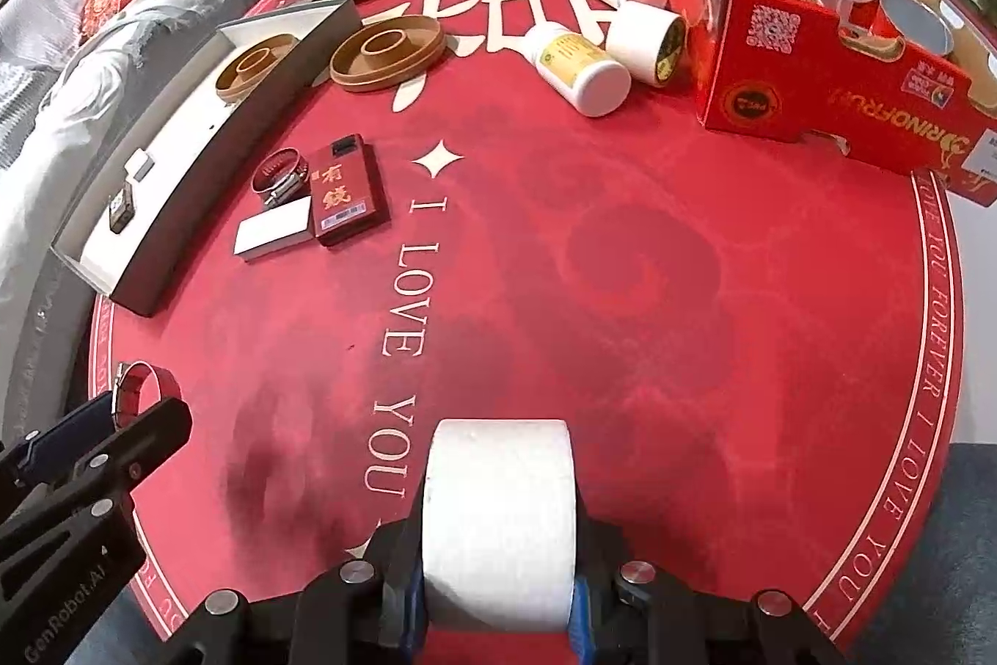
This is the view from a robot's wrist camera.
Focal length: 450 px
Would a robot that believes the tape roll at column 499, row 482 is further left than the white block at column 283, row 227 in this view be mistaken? yes
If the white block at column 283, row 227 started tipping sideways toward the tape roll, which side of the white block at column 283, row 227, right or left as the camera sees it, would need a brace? right
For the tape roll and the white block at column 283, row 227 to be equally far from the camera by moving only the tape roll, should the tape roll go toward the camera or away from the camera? away from the camera
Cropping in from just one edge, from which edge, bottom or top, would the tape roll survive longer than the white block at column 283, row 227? top
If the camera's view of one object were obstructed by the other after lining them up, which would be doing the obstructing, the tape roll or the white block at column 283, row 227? the tape roll
